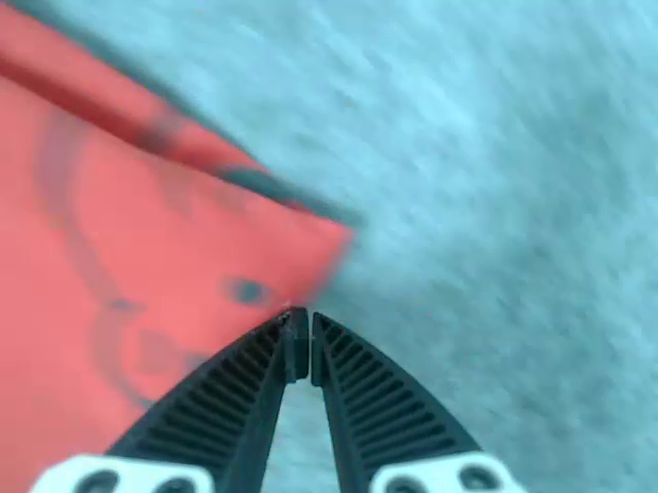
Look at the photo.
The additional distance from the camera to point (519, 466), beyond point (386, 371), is 49 mm.
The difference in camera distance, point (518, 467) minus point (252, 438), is 65 mm.
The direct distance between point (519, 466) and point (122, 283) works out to 135 mm.
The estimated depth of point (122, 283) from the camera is 123 mm.
